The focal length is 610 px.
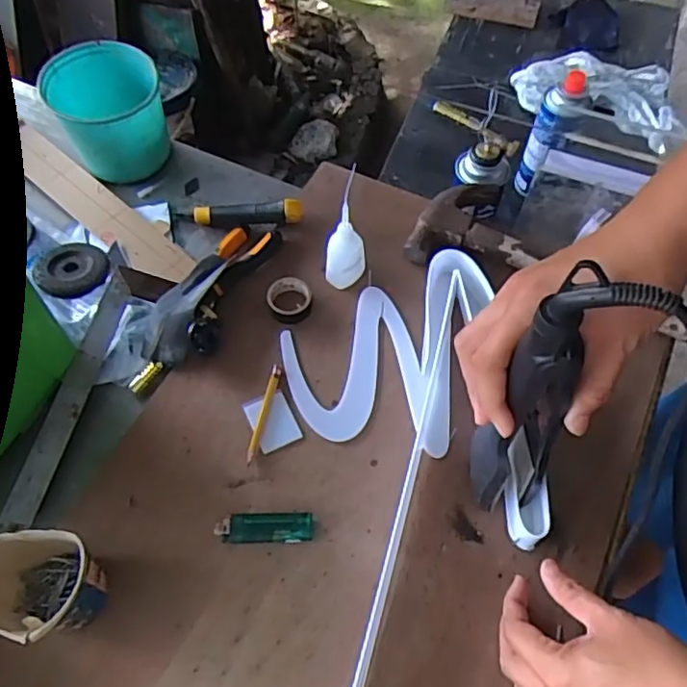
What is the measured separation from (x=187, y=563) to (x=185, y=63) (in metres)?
1.249

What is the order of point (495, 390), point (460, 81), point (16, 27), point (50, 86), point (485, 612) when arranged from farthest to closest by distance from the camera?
point (16, 27) → point (460, 81) → point (50, 86) → point (485, 612) → point (495, 390)

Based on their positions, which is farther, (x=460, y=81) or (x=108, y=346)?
(x=460, y=81)

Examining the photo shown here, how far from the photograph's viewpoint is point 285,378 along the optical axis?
0.582m

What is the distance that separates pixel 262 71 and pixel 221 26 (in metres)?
0.187

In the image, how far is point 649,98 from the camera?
100.6 cm

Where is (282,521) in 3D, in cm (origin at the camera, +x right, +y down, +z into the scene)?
(-5.1, 14.9, 51.1)

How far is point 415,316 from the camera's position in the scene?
619mm

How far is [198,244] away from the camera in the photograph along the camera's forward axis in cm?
69.0

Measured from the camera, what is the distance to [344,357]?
1.949 feet

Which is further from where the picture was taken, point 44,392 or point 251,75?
point 251,75

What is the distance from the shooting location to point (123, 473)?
54.6 cm

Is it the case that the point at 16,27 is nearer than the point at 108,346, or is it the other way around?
the point at 108,346

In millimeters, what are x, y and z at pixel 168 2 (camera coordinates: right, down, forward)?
(-391, -763, 1366)

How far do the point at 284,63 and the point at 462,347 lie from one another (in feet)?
5.333

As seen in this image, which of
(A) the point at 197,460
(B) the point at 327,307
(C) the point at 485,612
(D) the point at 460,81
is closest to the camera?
(C) the point at 485,612

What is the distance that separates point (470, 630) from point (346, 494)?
0.476 ft

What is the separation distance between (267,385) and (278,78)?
1370 millimetres

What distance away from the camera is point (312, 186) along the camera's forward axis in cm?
70.4

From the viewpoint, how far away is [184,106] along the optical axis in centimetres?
136.2

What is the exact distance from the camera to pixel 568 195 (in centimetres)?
69.4

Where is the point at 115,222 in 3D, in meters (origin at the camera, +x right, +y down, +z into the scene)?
(-0.257, -0.136, 0.688)

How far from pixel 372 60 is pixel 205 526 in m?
1.644
